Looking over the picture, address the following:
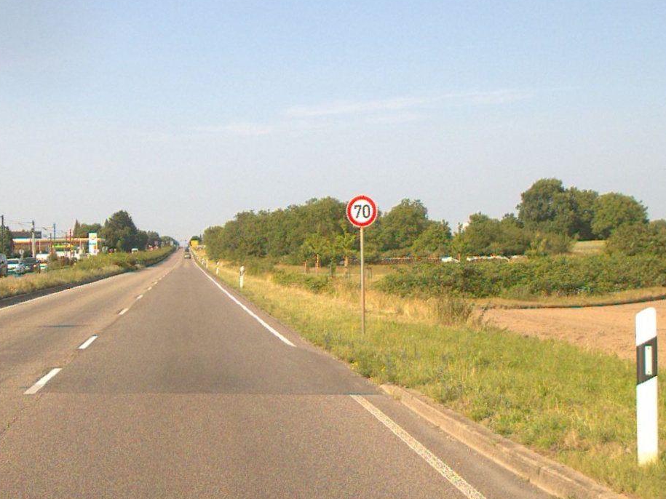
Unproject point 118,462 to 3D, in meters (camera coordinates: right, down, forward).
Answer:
(-1.62, 1.53, 8.75)

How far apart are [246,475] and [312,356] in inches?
400

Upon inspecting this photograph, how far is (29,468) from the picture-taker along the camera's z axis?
27.6 ft

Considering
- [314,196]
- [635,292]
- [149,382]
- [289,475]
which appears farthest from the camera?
[635,292]

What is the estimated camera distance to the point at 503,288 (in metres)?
59.2

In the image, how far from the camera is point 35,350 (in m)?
18.9

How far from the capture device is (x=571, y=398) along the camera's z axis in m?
11.7

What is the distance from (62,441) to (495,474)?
3.61 metres

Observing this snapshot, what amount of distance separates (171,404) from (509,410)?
3.56 metres

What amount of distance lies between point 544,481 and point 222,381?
690 cm

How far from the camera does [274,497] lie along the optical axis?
7672mm

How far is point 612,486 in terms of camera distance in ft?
24.3

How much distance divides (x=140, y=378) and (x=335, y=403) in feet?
10.7

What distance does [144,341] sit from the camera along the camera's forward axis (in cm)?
2141

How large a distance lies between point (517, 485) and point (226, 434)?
2990 mm

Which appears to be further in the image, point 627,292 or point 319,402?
point 627,292

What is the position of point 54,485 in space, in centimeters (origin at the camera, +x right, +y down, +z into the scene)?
(-190, 154, 789)

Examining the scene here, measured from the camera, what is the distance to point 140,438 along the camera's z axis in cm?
985

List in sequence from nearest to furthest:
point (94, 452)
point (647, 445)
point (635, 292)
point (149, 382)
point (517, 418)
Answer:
point (647, 445) < point (94, 452) < point (517, 418) < point (149, 382) < point (635, 292)

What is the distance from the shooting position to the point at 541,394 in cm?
1178

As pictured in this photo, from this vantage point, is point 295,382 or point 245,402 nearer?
point 245,402

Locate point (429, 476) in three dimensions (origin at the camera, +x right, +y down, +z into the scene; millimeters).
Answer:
(689, 1561, 8597)

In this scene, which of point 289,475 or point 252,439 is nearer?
point 289,475
